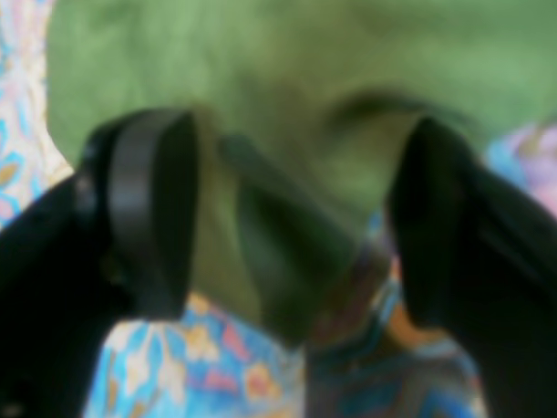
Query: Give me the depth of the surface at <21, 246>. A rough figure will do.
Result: ~8 centimetres
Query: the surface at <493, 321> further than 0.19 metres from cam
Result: no
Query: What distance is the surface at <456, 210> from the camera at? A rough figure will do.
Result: ~8 centimetres
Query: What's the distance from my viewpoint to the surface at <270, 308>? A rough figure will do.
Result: ~16 centimetres
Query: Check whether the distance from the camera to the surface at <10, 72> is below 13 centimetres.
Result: no
